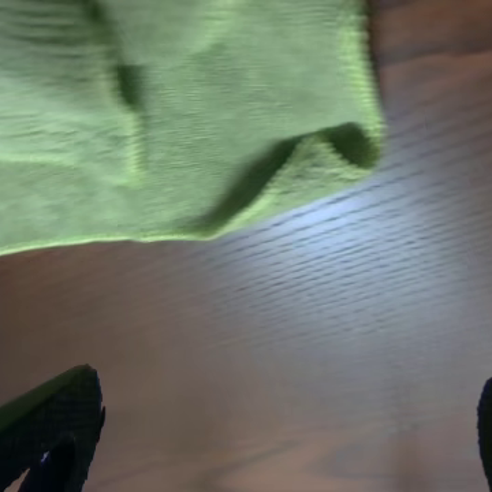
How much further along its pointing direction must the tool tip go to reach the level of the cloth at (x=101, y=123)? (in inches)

2.3 in

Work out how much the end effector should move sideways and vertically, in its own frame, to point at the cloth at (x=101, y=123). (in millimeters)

left: 54 mm, up: 50 mm

